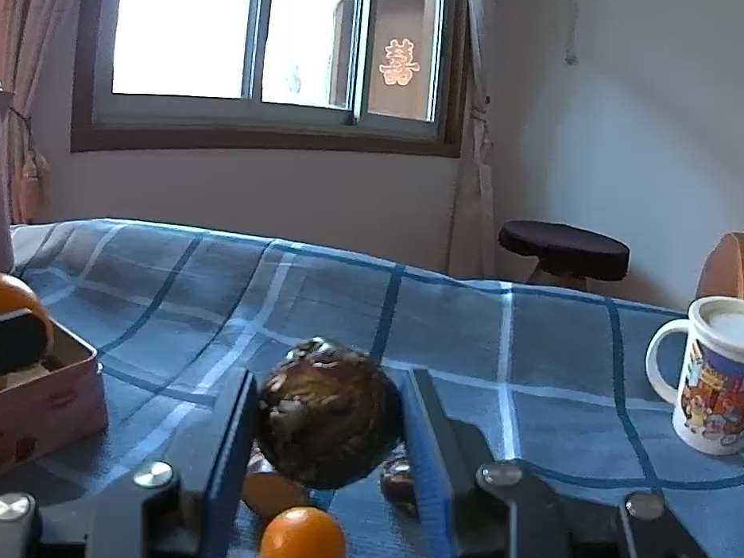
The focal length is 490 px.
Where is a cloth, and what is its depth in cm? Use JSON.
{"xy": [566, 369], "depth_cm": 35.8}
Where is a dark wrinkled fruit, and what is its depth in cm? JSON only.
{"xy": [327, 416], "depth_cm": 10.9}
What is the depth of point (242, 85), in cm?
157.1
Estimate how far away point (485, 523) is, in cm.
7.0
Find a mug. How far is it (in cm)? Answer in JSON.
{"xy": [711, 419], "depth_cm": 25.2}
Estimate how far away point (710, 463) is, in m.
0.244
